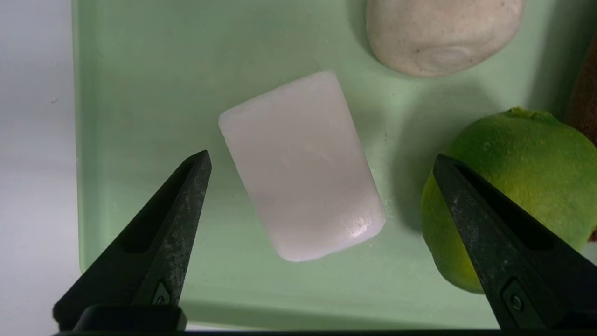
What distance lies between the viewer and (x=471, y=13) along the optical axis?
111 mm

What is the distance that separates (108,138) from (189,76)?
57 mm

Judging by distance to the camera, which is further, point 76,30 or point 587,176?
point 76,30

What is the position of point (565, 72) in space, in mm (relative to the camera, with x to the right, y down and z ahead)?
(144, -52, 160)

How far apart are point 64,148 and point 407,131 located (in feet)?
0.625

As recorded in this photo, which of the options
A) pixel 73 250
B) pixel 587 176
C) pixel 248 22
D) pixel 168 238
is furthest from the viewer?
pixel 73 250

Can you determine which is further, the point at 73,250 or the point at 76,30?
the point at 73,250

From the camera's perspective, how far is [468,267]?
12.7 cm

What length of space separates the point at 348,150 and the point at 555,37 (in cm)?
12.8

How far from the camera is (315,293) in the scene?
186 millimetres

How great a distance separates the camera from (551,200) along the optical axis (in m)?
0.109

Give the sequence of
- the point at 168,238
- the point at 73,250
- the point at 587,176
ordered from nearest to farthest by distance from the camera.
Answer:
1. the point at 168,238
2. the point at 587,176
3. the point at 73,250

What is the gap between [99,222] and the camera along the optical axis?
17.3cm

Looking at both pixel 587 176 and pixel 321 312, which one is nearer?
pixel 587 176

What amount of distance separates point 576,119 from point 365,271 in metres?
0.133

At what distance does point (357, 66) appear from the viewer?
158mm

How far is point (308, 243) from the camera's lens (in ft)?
0.492

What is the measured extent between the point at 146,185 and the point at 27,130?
0.229ft

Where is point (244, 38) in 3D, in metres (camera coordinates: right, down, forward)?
(-0.028, -0.067, 0.154)

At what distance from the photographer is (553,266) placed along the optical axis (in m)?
0.069

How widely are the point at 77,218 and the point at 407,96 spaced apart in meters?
0.198

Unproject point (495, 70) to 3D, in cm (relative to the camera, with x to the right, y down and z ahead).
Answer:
(10.6, -5.3, 15.9)

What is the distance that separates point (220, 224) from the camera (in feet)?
0.575
